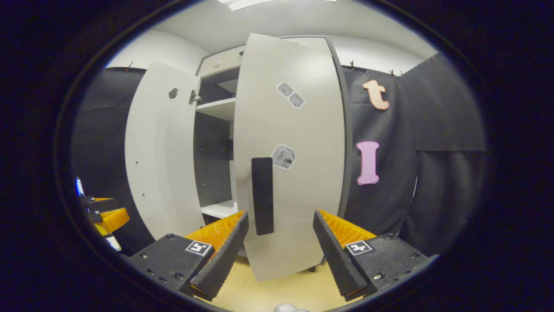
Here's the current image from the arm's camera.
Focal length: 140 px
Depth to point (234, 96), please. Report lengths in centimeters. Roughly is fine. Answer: 67 cm
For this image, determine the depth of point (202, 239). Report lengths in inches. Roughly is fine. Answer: 3 in
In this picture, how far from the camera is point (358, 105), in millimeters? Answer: 755 mm
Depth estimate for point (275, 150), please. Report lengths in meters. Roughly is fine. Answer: 0.27 m
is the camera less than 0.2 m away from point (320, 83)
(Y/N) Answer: N
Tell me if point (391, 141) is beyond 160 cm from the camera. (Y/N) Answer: N
